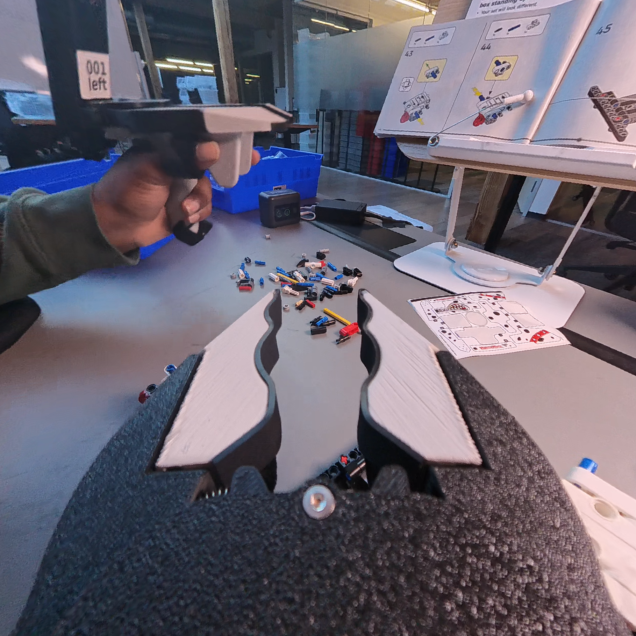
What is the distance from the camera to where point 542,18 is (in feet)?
0.926

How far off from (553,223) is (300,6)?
17.833 ft

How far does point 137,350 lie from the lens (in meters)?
0.269

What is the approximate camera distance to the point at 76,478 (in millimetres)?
175

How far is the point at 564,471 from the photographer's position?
184 millimetres

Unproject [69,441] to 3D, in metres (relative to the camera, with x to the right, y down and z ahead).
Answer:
(-0.170, 0.085, 0.194)

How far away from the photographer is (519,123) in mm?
293

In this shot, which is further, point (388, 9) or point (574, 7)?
point (388, 9)

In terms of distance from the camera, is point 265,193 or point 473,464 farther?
point 265,193

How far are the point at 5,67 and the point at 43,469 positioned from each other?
254.1 cm

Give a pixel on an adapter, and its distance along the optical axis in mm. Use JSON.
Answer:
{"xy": [340, 211], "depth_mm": 593}

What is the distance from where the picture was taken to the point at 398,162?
15.043 feet

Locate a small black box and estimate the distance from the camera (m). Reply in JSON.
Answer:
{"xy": [279, 212], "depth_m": 0.550}

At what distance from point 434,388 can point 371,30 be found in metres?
5.783

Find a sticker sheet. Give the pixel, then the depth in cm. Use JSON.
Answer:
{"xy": [483, 323], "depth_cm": 31.2}

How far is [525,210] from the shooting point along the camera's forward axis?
125.88 inches

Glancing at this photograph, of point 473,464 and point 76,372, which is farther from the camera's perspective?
point 76,372

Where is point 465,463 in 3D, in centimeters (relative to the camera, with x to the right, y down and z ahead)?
(3.3, 3.2, 6.1)

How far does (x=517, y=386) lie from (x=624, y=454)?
0.073 metres

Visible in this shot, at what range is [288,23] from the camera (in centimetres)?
500.1
